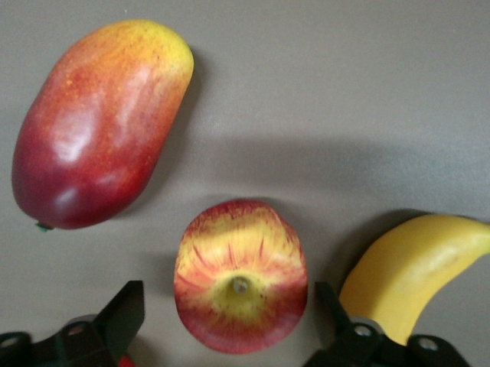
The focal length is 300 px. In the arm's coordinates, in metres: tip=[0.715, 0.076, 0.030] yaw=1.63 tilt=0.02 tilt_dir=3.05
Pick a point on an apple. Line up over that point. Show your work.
Apple: pixel (240, 286)
Spot straight below the gripper: (228, 298)
Offset right in the image ≈ 0.007 m
Offset up in the image ≈ 0.019 m
Image right, in the arm's axes = (cos(yaw), sin(yaw)) = (cos(1.63), sin(1.63)) = (-0.059, 0.998)
Image up, in the arm's axes = (-sin(yaw), cos(yaw)) = (-0.998, -0.059)
Move = offset right × image right + offset up × image up = 0.007 × (-0.059, 0.998) + 0.019 × (-0.998, -0.059) = (-0.019, 0.006) m
New position = tip + move = (0.715, 0.076) + (-0.019, 0.006) = (0.696, 0.082) m
Length of the move = √((-0.019)² + 0.006²) = 0.01992 m
Lined up already (within 0.02 m)? 0.01992 < 0.02, so yes
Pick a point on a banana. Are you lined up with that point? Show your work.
Banana: pixel (413, 271)
Spot straight below the gripper: (228, 298)
Offset right in the image ≈ 0.100 m
Offset up in the image ≈ 0.014 m
Image right, in the arm's axes = (cos(yaw), sin(yaw)) = (cos(1.63), sin(1.63)) = (-0.059, 0.998)
Image up, in the arm's axes = (-sin(yaw), cos(yaw)) = (-0.998, -0.059)
Move = offset right × image right + offset up × image up = 0.100 × (-0.059, 0.998) + 0.014 × (-0.998, -0.059) = (-0.020, 0.099) m
New position = tip + move = (0.715, 0.076) + (-0.020, 0.099) = (0.695, 0.175) m
Length of the move = √((-0.020)² + 0.099²) = 0.101 m
Lined up (within 0.02 m)? 0.101 ≥ 0.02, so no
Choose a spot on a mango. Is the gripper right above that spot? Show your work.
Mango: pixel (96, 122)
Spot straight below the gripper: (228, 298)
Offset right in the image ≈ -0.056 m
Offset up in the image ≈ 0.094 m
Image right, in the arm's axes = (cos(yaw), sin(yaw)) = (cos(1.63), sin(1.63)) = (-0.059, 0.998)
Image up, in the arm's axes = (-sin(yaw), cos(yaw)) = (-0.998, -0.059)
Move = offset right × image right + offset up × image up = -0.056 × (-0.059, 0.998) + 0.094 × (-0.998, -0.059) = (-0.091, -0.061) m
New position = tip + move = (0.715, 0.076) + (-0.091, -0.061) = (0.624, 0.015) m
Length of the move = √((-0.091)² + (-0.061)²) = 0.110 m
Lined up (within 0.02 m)? 0.110 ≥ 0.02, so no
